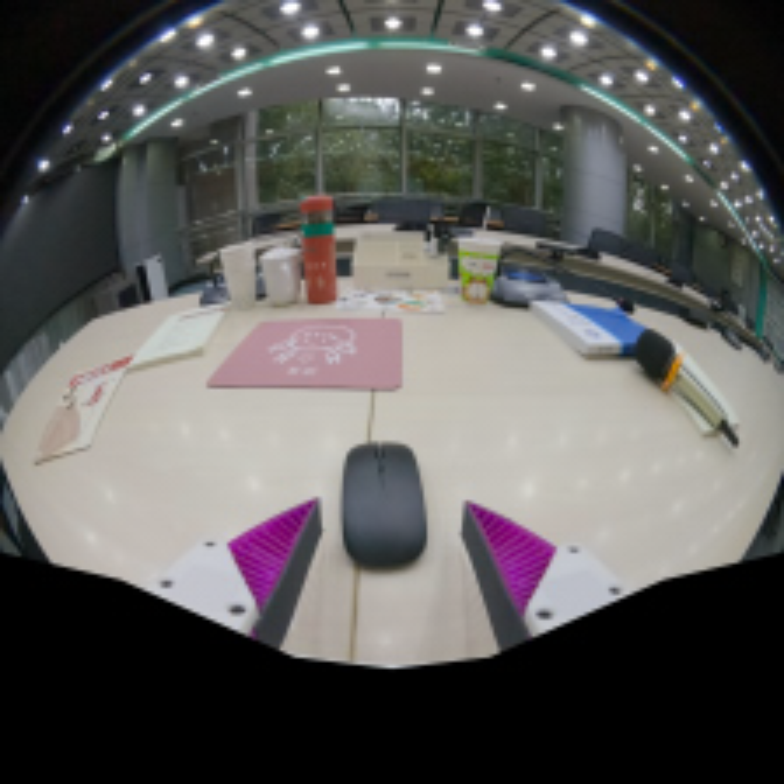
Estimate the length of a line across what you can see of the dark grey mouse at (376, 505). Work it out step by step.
Real span ≈ 5.2 cm
Edge pixels: (344, 505), (421, 505)
Span in the image = 421 − 344 = 77 px
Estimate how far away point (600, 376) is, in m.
0.38
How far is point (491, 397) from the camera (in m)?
0.34
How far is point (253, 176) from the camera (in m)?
3.79
